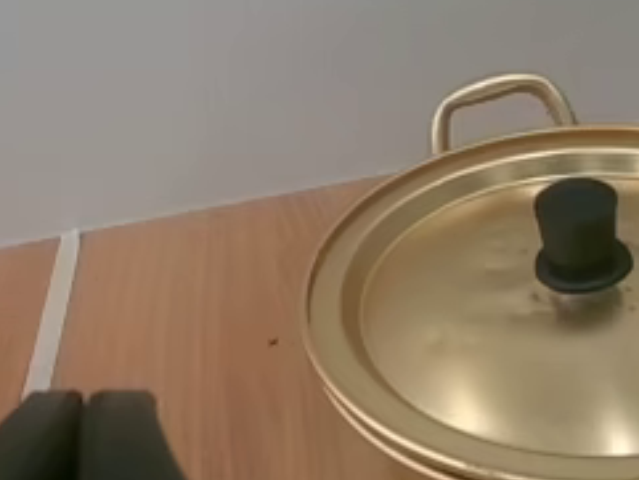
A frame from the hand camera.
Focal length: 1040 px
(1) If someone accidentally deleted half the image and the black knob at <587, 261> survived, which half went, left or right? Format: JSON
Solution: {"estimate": "left"}
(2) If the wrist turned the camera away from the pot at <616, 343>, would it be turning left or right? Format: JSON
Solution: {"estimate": "left"}
